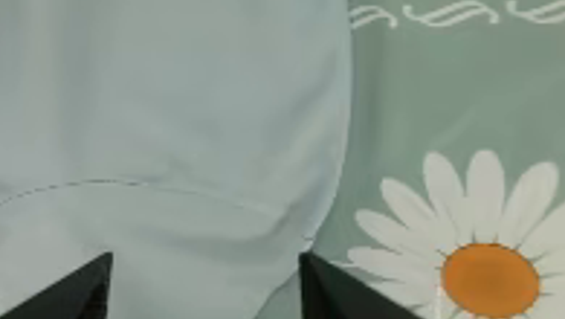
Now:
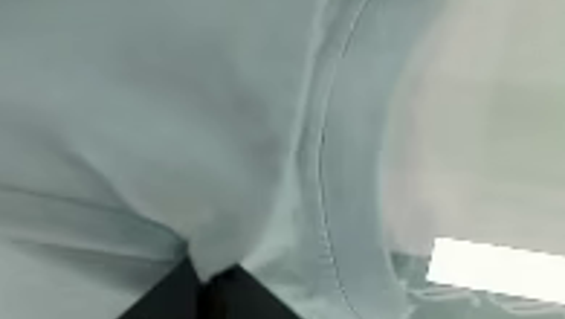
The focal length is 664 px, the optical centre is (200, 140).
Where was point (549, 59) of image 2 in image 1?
out of view
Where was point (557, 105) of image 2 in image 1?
out of view
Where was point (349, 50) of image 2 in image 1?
out of view
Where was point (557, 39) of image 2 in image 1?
out of view
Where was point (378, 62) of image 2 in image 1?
out of view
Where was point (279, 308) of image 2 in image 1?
on the gripper
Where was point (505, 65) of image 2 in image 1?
out of view
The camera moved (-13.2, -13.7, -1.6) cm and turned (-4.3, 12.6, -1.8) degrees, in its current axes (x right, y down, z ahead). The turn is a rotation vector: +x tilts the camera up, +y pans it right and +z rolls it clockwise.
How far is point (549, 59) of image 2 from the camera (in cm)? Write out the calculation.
In image 1: out of view, so can't triangulate
Estimated depth ≈ 23.9 cm
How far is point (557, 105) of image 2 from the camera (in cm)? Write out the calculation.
In image 1: out of view, so can't triangulate
Estimated depth ≈ 24.5 cm
